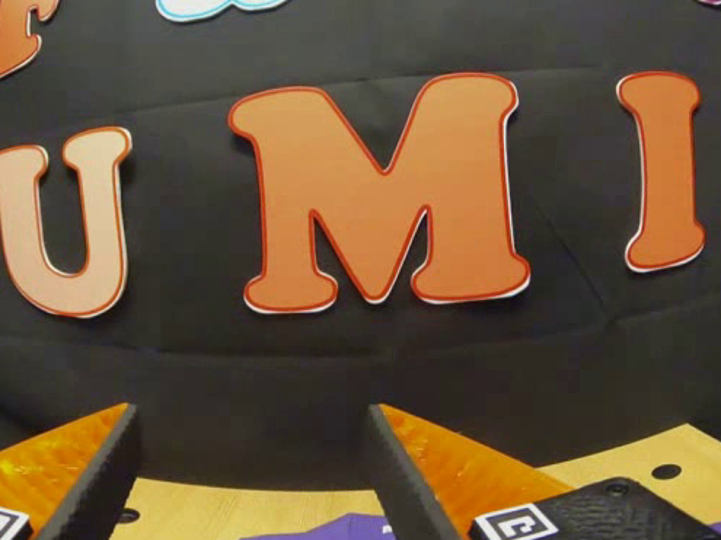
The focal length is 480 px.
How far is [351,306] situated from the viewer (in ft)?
2.14

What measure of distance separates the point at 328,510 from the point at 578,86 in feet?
2.75

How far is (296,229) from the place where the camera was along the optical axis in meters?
0.63

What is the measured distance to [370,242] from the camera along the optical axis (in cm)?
62.7

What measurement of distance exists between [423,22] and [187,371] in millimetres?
695

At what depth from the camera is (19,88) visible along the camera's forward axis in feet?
2.04

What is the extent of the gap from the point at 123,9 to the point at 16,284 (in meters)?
0.60

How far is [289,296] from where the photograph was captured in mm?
647

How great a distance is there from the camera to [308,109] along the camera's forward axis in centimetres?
60.0

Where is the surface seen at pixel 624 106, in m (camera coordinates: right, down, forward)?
(0.409, -0.246, 0.577)

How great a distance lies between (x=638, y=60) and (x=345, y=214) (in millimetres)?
542

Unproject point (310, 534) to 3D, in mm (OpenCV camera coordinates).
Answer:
(-46, 470, 615)

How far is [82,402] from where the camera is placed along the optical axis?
713 millimetres

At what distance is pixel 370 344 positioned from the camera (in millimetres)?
665

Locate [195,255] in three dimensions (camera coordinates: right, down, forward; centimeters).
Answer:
(-23.8, -2.1, 64.7)

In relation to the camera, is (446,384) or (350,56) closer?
(350,56)

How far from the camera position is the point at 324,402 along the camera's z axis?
2.269 feet

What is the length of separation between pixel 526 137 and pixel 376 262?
0.937ft

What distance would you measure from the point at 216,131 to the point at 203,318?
0.32m
